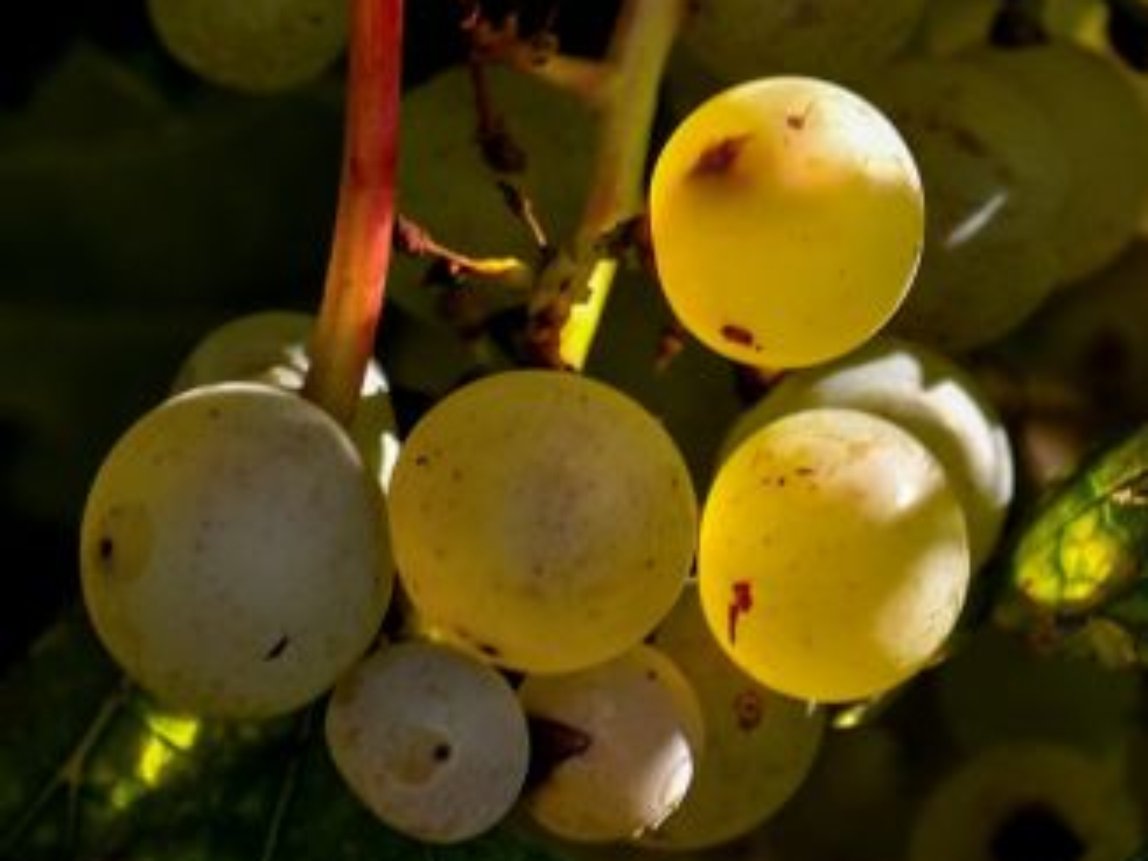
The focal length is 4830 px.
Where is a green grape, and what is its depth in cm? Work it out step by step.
Pixel: (236, 551)
Edge pixels: (229, 383), (243, 715)
Size in the image = √((243 - 229)² + (715 - 383)²) = 332 px
Real size ≈ 1.7 cm
Depth = focal length · real size / size in the image = 4830 · 1.7 / 332 = 24.7 cm
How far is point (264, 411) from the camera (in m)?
0.24
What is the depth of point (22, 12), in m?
0.30
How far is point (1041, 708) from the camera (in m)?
0.31
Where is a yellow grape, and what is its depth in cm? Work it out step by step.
Pixel: (785, 222)
Edge pixels: (771, 365), (799, 78)
Size in the image = √((799 - 771)² + (365 - 78)²) = 288 px
Real size ≈ 1.5 cm
Depth = focal length · real size / size in the image = 4830 · 1.5 / 288 = 25.2 cm
